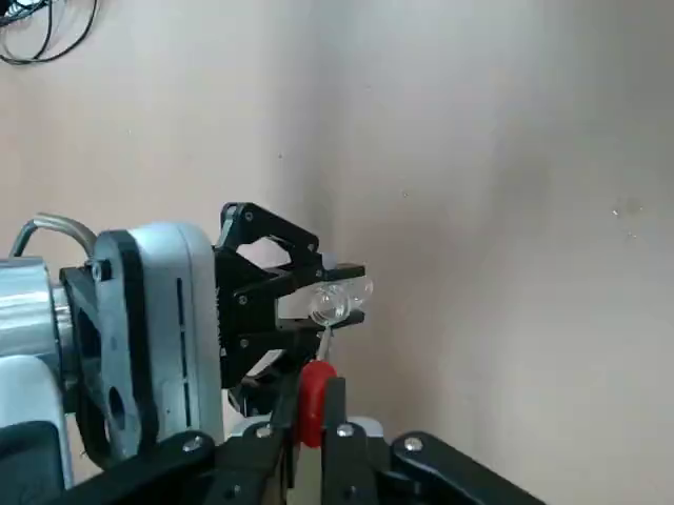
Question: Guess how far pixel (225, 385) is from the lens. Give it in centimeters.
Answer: The camera is 23.6cm from pixel (225, 385).

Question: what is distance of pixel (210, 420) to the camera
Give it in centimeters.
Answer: 14.9cm.

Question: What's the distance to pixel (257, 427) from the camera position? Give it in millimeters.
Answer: 109mm or so.

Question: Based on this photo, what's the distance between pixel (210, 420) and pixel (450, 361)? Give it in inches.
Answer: It comes to 12.4in.

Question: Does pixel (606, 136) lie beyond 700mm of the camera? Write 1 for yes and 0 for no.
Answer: 0

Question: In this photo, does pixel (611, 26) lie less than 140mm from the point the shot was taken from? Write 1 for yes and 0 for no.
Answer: 0

